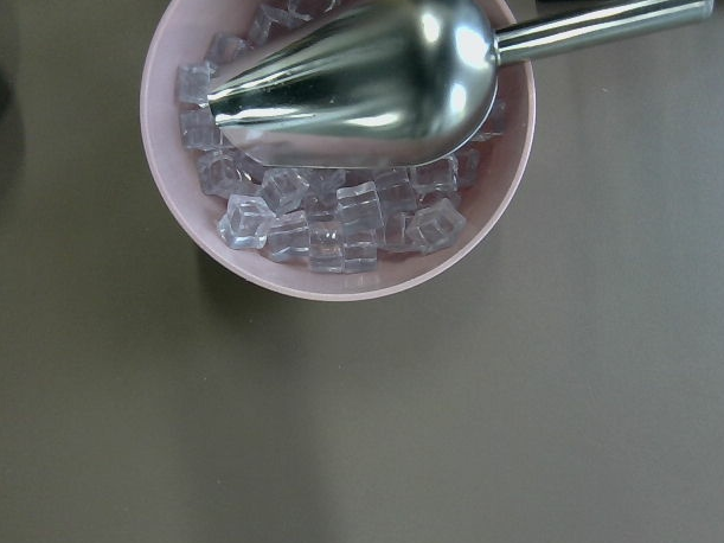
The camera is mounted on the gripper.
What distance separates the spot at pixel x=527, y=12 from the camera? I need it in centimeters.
37.5cm
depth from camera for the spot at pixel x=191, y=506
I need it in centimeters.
36.1cm
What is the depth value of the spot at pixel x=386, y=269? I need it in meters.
0.317m
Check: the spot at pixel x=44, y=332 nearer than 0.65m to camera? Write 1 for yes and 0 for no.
1
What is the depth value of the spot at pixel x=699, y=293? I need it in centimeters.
36.7cm
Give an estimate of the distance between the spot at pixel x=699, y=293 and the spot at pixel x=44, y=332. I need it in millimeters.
439mm
